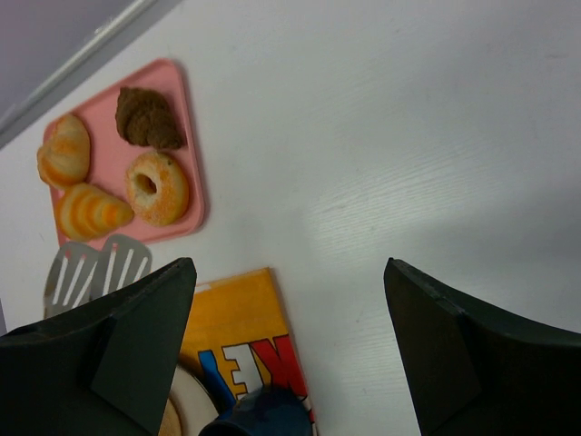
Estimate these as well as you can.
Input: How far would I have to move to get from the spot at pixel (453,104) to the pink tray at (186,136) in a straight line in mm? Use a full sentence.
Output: The distance of the spot at pixel (453,104) from the pink tray at (186,136) is about 292 millimetres.
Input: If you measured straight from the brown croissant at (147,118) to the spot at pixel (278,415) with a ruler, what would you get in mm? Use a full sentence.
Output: The distance of the brown croissant at (147,118) from the spot at pixel (278,415) is about 347 millimetres.
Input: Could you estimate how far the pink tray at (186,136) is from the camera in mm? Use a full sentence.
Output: Measured from the camera, the pink tray at (186,136) is 430 millimetres away.
